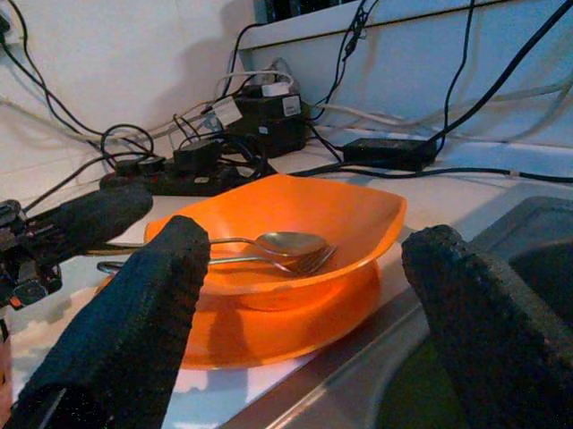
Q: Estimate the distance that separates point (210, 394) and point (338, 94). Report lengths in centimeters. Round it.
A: 55 centimeters
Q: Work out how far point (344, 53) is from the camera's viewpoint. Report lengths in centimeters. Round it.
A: 59 centimeters
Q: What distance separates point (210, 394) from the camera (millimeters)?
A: 211 millimeters
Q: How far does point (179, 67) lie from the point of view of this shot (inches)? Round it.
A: 30 inches
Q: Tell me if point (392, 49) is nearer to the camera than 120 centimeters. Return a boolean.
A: True
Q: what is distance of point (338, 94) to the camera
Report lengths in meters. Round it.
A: 0.64 meters
